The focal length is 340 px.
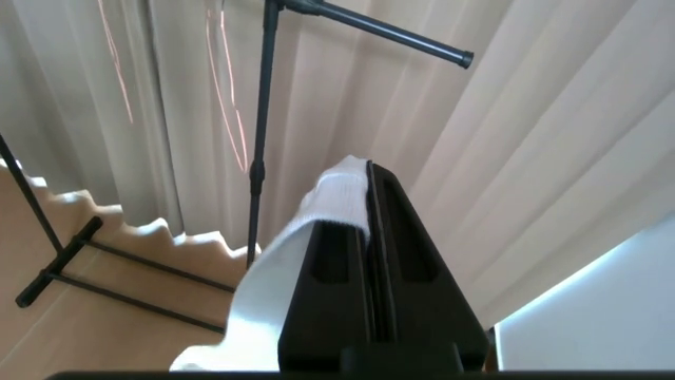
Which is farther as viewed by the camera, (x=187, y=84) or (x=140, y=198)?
(x=140, y=198)

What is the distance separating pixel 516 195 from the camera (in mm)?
949

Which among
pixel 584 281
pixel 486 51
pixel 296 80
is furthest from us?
pixel 584 281

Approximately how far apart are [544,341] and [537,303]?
0.15m

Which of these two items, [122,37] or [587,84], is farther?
[122,37]

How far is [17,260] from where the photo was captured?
1.30 metres

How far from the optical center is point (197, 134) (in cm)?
107.9

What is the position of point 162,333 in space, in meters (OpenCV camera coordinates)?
(-0.635, 0.528, 1.248)

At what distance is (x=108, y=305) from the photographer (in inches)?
49.89

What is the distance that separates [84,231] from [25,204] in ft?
1.06

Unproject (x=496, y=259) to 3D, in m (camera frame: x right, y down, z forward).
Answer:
(0.543, 0.237, 1.158)

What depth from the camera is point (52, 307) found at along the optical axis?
1222 millimetres

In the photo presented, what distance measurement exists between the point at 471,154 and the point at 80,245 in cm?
150.7

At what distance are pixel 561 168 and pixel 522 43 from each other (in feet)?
1.19

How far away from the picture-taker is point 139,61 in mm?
904

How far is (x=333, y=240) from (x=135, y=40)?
99.9 cm

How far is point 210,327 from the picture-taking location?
1289mm

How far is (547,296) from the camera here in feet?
4.05

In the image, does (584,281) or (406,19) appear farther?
(584,281)

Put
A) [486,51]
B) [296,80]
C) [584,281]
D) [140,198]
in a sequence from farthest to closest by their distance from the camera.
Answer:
1. [140,198]
2. [584,281]
3. [296,80]
4. [486,51]

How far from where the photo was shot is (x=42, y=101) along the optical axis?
3.739 ft

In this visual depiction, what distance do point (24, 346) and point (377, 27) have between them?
1.47 m

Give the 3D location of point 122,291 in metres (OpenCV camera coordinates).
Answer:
(-0.822, 0.396, 1.311)
